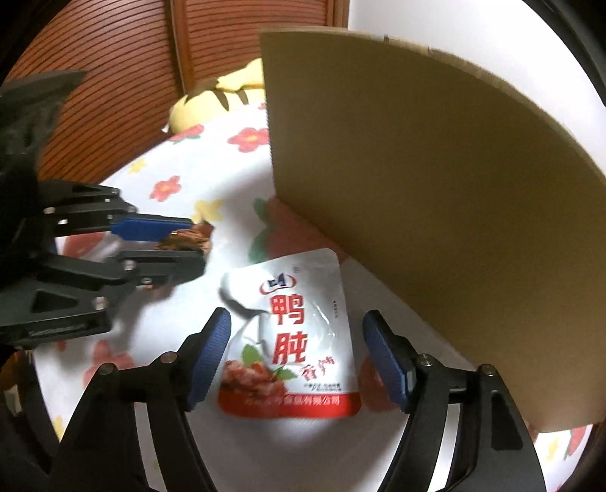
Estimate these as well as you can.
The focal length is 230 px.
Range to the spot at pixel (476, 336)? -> Approximately 9cm.
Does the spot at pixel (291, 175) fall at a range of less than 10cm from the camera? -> Nope.
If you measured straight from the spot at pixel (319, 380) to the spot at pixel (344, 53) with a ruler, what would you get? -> Straight line: 13cm.
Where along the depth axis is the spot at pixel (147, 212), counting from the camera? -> 17cm or so.
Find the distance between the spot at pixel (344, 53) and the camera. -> Estimated at 6cm.
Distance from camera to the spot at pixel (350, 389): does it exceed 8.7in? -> Nope.
